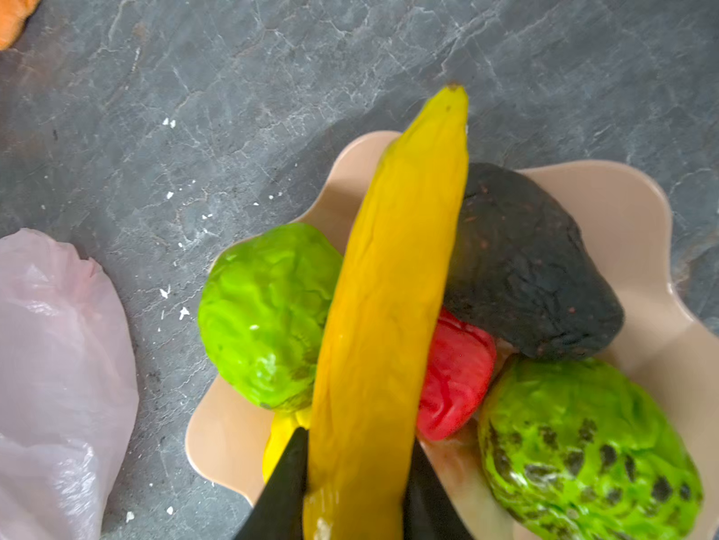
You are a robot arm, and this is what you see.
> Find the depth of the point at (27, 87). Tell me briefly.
The depth is 28.3 cm.
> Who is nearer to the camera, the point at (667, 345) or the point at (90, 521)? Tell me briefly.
The point at (667, 345), by the look of it.
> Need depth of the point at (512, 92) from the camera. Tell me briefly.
Roughly 17.3 cm.
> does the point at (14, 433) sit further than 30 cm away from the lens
no
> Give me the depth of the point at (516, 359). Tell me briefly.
The depth is 13.0 cm.
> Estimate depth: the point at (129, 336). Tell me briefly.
The point at (129, 336) sits about 26.1 cm away.
